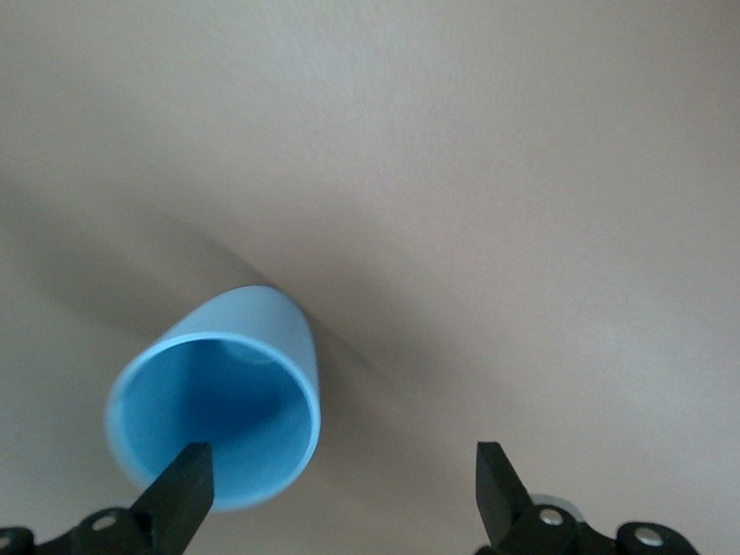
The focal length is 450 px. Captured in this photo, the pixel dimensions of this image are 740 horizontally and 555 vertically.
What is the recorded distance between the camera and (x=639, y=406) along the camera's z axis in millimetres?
307

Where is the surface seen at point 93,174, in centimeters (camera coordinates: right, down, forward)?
(-14.5, -5.6, 22.9)

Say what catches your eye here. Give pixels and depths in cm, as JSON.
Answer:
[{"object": "blue cup", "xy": [221, 399], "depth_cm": 25.2}]

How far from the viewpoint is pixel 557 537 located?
0.10m

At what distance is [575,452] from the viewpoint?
315 millimetres

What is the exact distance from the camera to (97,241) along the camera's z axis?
240mm

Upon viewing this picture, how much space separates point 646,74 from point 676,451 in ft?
0.85

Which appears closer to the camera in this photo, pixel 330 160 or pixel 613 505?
pixel 330 160

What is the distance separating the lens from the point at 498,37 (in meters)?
0.23

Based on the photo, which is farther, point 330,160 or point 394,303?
point 394,303

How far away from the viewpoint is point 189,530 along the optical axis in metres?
0.13

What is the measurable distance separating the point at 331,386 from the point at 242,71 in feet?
0.60

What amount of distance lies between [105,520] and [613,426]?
0.31 m

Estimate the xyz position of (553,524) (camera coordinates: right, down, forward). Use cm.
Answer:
(4.1, 5.5, 10.0)

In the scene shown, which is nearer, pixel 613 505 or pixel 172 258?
pixel 172 258

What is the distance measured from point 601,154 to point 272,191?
0.18 meters

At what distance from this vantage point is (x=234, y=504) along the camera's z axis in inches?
7.94

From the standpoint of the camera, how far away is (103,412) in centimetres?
27.2
